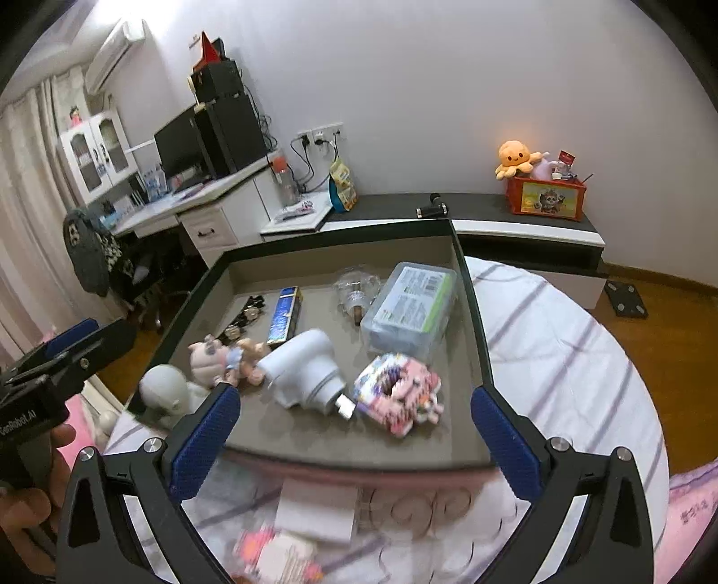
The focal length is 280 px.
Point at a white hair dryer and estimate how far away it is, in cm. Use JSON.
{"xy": [303, 373], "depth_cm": 18.0}
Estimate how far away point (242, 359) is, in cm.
22.0
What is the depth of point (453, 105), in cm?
86.9
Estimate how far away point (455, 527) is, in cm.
12.0
